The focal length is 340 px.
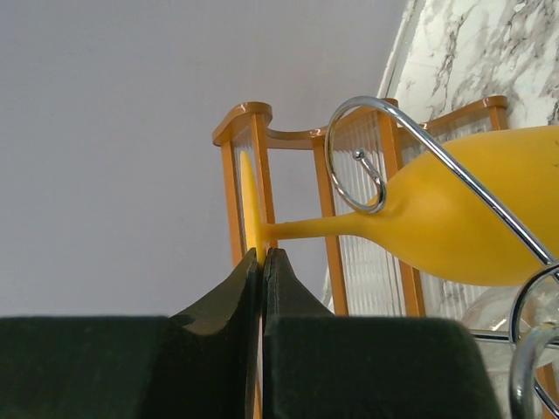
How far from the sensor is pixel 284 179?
22.58 inches

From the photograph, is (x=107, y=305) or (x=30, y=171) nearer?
(x=30, y=171)

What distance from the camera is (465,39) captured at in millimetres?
441

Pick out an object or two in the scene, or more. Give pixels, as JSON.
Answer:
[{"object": "glass", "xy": [463, 223]}]

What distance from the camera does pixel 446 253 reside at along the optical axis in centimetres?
14.9

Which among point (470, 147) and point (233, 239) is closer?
point (470, 147)

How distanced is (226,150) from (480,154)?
11.81 inches

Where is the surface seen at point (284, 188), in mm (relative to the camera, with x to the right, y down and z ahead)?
(3, -44, 581)

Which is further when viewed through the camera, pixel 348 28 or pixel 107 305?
pixel 107 305

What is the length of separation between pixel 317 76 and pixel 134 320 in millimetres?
544

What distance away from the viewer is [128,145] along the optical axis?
45.4 centimetres

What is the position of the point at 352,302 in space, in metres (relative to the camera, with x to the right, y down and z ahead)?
(0.093, 0.118, 0.456)

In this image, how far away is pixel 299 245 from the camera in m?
0.674

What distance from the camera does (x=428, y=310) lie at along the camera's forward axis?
51.4cm

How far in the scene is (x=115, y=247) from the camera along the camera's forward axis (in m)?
0.513

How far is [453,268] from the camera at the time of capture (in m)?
0.154

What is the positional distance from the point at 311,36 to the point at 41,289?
1.760ft

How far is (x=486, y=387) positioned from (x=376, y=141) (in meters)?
0.396
